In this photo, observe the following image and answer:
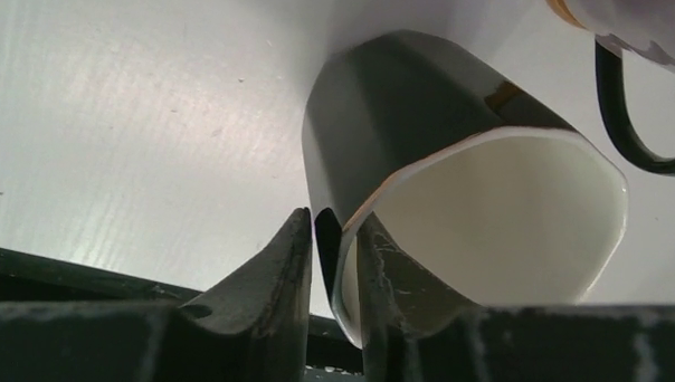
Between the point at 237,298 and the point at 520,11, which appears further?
the point at 520,11

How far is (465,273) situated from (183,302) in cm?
16.7

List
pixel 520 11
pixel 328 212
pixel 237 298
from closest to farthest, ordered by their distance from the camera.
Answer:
1. pixel 237 298
2. pixel 328 212
3. pixel 520 11

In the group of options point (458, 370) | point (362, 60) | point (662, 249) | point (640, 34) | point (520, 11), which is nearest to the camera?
point (458, 370)

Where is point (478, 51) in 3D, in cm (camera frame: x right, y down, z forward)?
(6.5, -6.4, 21.6)

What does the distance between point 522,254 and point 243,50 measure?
133 mm

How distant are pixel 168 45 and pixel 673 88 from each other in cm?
25.4

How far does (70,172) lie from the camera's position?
21.3 cm

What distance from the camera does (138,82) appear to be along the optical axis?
196mm

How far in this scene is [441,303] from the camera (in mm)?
79

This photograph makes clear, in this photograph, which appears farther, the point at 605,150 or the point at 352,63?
the point at 605,150

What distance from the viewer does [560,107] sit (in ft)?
0.797

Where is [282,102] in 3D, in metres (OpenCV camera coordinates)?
(-0.025, -0.040, 0.213)

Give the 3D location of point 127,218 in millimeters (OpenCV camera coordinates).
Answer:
(-101, 13, 232)

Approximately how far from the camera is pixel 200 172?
22.5 centimetres

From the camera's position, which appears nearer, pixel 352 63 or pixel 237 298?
pixel 237 298

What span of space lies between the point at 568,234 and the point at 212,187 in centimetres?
15.6

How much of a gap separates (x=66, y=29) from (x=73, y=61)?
0.013 metres

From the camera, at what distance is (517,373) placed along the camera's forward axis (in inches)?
1.27

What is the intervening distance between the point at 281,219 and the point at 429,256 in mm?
96

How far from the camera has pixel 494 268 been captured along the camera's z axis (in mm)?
166

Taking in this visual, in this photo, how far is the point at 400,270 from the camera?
9.5cm

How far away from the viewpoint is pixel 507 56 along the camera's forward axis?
0.724ft
